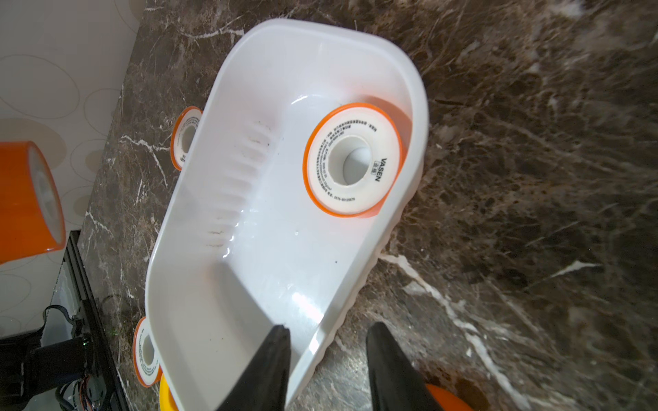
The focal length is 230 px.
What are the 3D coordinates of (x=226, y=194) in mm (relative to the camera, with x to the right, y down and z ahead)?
(-94, -8, 215)

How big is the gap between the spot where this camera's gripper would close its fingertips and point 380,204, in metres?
0.076

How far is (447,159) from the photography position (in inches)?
5.78

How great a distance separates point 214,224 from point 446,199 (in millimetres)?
199

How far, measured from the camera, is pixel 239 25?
0.920ft

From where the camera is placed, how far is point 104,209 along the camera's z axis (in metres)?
0.460

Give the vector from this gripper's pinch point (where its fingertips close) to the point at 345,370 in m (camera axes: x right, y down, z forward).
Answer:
(0.012, 0.063, 0.073)

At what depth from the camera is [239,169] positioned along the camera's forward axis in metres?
0.206

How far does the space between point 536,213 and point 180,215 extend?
0.247 metres

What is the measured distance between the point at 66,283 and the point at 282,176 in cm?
67.1

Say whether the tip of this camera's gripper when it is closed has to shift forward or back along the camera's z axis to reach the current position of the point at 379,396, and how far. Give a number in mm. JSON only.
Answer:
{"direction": "back", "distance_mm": 19}

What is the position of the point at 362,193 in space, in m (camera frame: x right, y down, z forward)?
(0.022, -0.006, 0.147)

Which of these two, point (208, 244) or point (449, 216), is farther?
point (208, 244)

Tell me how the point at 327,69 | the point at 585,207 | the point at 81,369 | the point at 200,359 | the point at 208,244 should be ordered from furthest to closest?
the point at 81,369 > the point at 208,244 > the point at 200,359 > the point at 327,69 > the point at 585,207

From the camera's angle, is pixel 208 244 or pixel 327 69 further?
pixel 208 244

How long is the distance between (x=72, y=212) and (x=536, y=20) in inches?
33.25

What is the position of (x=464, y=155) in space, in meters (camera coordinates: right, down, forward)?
(0.085, -0.028, 0.142)

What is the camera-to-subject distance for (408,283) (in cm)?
15.2

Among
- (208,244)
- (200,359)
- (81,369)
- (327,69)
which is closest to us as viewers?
(327,69)

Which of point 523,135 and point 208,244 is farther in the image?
point 208,244

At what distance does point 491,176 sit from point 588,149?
0.041m

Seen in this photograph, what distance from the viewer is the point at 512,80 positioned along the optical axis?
0.133m

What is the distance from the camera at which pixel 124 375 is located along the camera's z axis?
1.146ft

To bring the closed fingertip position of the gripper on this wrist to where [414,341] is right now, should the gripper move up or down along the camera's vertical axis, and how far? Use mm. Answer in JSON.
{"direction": "down", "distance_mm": 31}

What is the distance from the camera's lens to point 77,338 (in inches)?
15.58

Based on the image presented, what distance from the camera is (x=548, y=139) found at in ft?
0.403

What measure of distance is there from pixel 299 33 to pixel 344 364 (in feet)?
0.678
